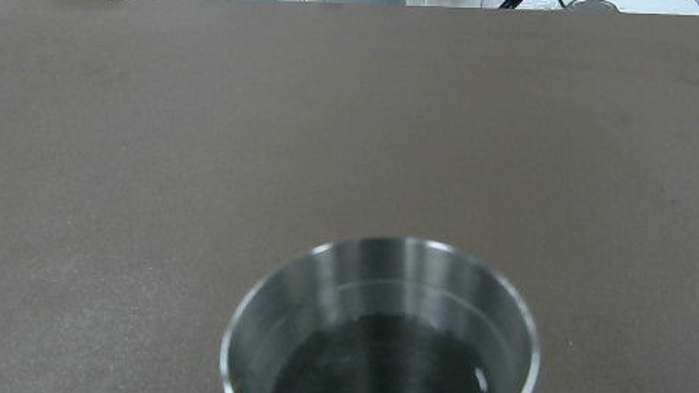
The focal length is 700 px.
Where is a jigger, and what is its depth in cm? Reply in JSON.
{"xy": [381, 359], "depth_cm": 12.5}
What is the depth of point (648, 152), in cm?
36.1
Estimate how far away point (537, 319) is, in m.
0.263
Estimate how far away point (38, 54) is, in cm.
47.1
